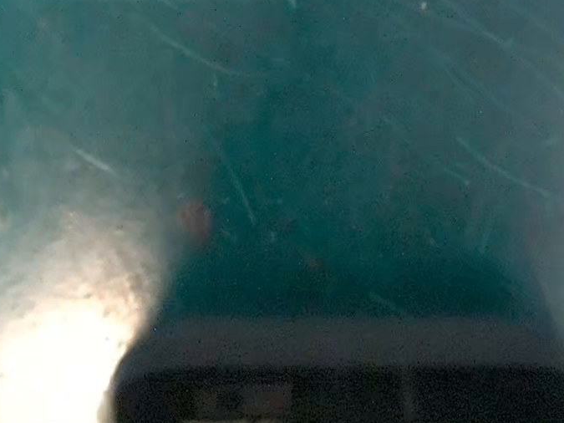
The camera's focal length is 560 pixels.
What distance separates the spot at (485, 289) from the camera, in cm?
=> 9.3
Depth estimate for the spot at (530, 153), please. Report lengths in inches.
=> 3.4
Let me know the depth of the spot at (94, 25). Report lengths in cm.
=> 8.4
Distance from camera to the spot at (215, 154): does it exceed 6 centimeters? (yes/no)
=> Yes.
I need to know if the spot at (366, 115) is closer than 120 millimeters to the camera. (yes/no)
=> Yes.
